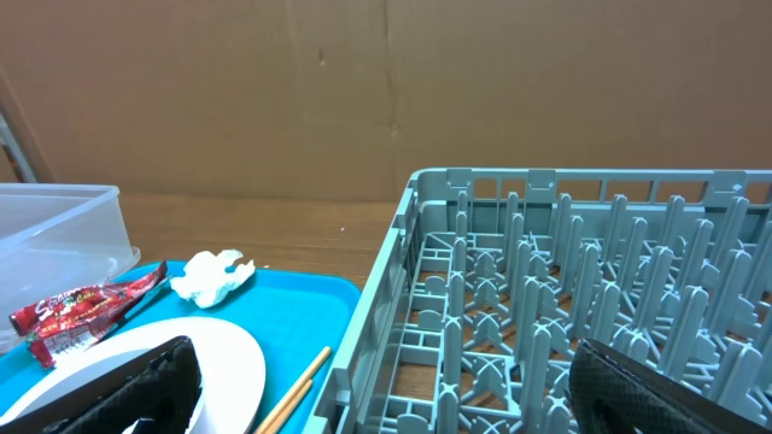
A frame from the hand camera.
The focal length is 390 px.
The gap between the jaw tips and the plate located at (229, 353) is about 278 millimetres.
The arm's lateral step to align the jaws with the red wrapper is 294 millimetres to the left.
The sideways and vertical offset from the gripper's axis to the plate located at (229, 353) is 129 millimetres to the left and 171 millimetres down.
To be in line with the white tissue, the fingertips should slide 184 millimetres to the left.
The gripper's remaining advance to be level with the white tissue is 268 millimetres.
